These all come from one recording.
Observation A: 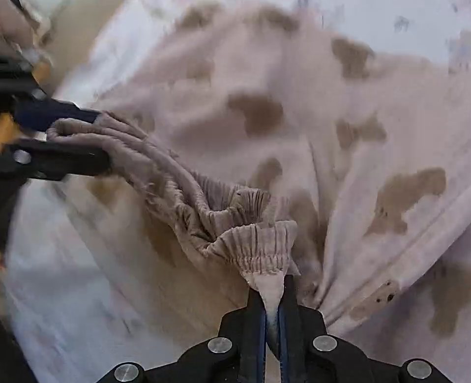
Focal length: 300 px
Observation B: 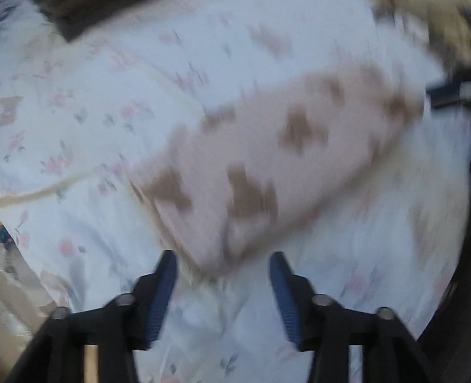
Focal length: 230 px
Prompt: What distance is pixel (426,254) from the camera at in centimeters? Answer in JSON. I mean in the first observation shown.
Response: {"estimate_cm": 11.3}

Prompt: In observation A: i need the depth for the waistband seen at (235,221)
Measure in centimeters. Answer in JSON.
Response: {"estimate_cm": 13.3}

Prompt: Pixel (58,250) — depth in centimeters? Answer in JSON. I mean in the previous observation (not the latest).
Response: {"estimate_cm": 23.1}

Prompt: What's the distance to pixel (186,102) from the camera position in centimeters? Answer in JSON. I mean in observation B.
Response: {"estimate_cm": 24.8}

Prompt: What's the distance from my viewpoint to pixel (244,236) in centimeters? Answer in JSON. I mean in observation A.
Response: {"estimate_cm": 12.0}

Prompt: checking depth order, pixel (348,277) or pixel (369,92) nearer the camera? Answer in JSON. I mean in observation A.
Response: {"estimate": "pixel (348,277)"}

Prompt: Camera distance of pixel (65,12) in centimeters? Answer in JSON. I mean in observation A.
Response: {"estimate_cm": 176.0}

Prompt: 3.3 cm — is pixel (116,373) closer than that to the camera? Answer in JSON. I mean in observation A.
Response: {"estimate": false}

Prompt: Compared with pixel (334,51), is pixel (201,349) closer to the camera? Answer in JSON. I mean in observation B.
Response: {"estimate": true}

